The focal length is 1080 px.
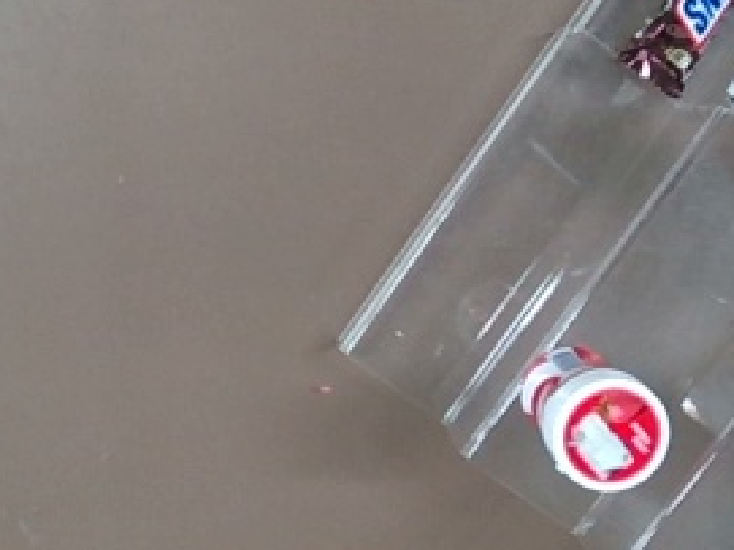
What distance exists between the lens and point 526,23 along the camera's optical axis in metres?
0.604

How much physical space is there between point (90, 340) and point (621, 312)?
30.5 centimetres

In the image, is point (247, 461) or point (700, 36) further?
point (247, 461)

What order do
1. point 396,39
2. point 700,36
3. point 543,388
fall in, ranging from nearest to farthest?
point 543,388 < point 700,36 < point 396,39

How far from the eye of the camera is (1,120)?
599 mm

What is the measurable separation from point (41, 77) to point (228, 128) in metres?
0.108

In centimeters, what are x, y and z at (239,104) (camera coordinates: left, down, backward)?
(7.2, -9.6, -60.4)

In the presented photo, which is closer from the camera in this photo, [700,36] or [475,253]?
[700,36]

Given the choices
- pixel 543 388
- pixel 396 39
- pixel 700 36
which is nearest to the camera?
pixel 543 388

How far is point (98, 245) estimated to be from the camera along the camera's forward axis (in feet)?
2.003

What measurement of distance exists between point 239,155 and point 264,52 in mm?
59

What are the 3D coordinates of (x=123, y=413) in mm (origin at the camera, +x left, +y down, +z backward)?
(143, 81, -624)

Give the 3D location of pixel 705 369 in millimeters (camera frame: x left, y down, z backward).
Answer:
(-192, 54, -621)

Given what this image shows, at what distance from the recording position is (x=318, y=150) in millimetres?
609

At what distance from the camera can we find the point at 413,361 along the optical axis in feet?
2.046

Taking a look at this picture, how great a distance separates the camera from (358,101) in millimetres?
607

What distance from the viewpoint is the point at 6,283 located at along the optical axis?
61.1cm

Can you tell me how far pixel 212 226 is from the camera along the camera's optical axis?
2.009 feet

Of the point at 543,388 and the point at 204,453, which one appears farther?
the point at 204,453

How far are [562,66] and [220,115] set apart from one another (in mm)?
191

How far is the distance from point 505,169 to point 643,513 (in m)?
0.200

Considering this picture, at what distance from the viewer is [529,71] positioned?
23.92 inches

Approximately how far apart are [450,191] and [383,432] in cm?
14.6
